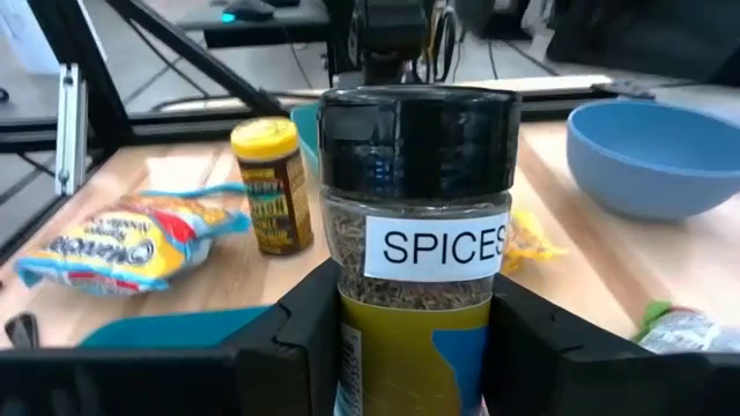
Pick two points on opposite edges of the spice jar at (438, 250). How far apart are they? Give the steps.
True size ≈ 3.5 cm
Endpoints: (330, 250), (502, 250)
Size in the image = 502 − 330 = 172 px
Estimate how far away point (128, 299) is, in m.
0.288
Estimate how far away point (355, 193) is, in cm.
7.2
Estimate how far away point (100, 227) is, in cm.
27.7
